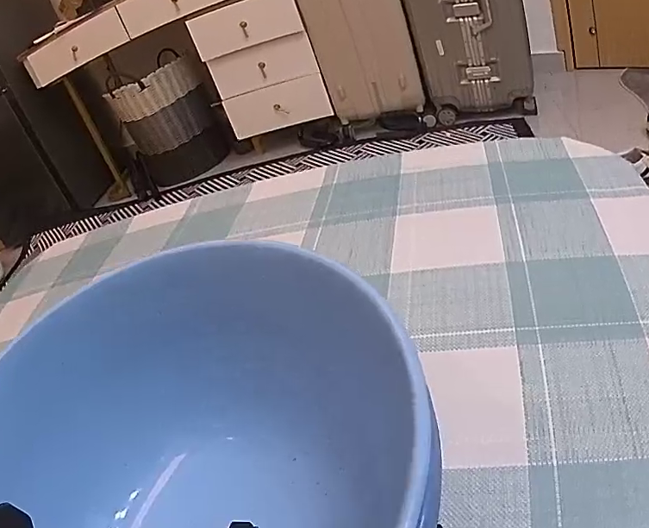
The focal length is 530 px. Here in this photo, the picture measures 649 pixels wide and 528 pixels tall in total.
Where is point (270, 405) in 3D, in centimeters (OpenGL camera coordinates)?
(-1.9, -5.0, -18.2)

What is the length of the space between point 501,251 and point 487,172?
4.76 inches

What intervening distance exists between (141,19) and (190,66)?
12.96 inches

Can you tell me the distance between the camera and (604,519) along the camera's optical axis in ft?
0.618

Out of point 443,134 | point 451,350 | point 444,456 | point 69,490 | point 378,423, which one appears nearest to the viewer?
point 378,423

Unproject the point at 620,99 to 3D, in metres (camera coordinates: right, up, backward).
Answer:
(1.086, 0.697, -1.727)

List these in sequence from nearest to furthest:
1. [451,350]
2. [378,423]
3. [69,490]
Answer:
[378,423] → [69,490] → [451,350]

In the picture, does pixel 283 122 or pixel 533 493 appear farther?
pixel 283 122

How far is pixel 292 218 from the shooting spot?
48.3cm

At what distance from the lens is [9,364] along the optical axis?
0.583ft

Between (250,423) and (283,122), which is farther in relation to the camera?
(283,122)

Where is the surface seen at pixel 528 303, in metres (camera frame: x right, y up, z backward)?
(0.127, -0.020, -0.314)

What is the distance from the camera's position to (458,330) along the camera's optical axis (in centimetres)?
31.2

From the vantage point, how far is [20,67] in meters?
1.860

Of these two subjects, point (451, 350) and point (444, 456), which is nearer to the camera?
point (444, 456)

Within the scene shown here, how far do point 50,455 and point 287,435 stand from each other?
96mm

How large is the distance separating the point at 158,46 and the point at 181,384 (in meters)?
2.252

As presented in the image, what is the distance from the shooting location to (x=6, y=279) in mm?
2062

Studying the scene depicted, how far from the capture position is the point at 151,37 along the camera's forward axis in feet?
6.776

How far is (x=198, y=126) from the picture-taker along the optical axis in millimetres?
2046

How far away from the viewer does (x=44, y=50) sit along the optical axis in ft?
5.731

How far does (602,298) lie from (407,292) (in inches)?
5.11

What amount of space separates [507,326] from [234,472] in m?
0.193
